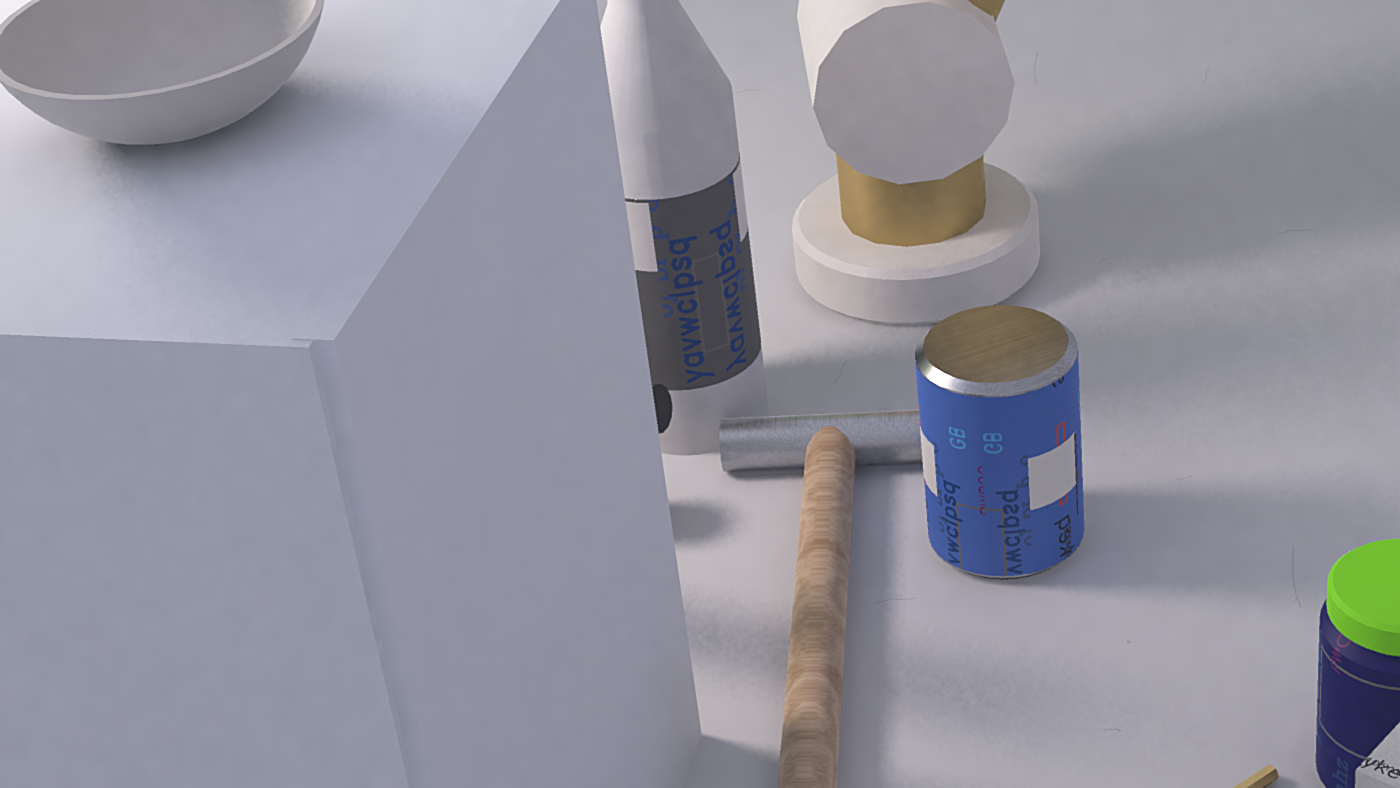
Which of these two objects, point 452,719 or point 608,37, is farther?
point 608,37

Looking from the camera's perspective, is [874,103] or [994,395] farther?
[874,103]

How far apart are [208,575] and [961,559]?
1.637 ft

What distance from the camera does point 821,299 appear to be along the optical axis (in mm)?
1417

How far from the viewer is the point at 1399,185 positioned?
1.47m

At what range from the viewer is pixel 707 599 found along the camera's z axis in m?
1.21

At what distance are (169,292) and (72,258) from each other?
4.4 cm

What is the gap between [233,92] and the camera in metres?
0.81

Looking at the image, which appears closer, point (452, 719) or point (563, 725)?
point (452, 719)

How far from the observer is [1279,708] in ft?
3.63

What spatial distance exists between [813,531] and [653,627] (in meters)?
0.17

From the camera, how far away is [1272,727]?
109.6 centimetres

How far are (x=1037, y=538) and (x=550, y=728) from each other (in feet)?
1.11

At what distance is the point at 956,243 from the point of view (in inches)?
54.96

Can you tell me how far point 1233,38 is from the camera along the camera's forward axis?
5.391ft

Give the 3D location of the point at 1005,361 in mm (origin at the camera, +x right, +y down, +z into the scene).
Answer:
(137, -15, 1155)

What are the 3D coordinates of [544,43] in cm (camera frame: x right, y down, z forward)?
(-5.4, -12.1, 88.7)
